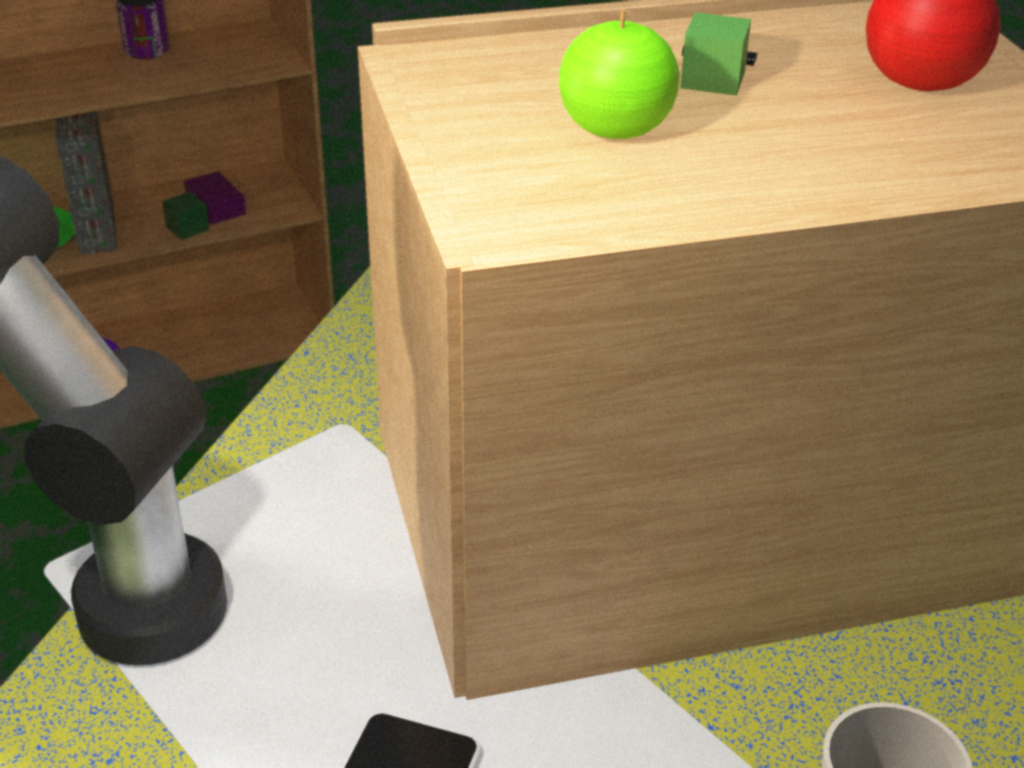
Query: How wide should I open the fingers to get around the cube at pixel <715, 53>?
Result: 3.8 cm
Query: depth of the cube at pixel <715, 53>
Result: 85.5 cm
